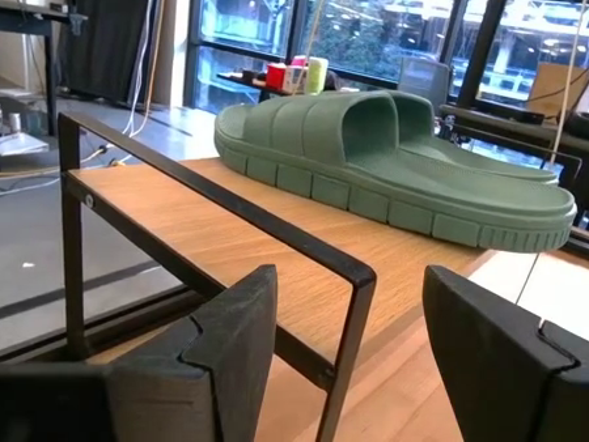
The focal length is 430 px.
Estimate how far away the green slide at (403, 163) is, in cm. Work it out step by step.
Actual size: about 20.7 cm
Edges: (232, 106), (571, 219)
Apparent size = sqrt((571 - 232)^2 + (219 - 106)^2) = 357 px
Depth = focal length * actual size / apparent size = 430 * 20.7 / 357 = 24.9 cm
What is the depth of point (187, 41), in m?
4.717
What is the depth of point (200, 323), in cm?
7.3
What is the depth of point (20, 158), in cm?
266.6
